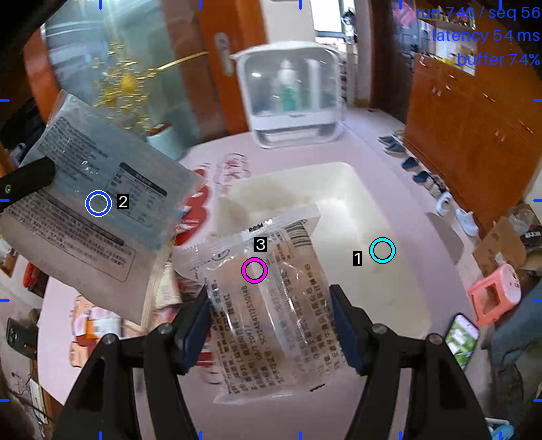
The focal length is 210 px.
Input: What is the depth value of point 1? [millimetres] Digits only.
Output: 277
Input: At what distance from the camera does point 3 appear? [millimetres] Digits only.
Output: 106
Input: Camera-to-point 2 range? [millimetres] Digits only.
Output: 103
